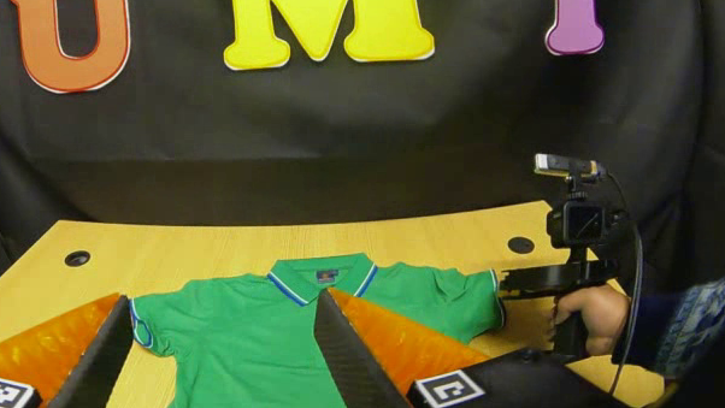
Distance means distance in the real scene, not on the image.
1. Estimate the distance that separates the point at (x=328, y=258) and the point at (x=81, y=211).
about 54.2 centimeters
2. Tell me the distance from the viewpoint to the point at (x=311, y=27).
about 52.0 centimeters
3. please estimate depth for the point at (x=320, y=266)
about 61.6 centimeters
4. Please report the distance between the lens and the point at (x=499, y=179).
about 71.0 centimeters
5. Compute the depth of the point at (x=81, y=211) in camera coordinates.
about 66.6 centimeters
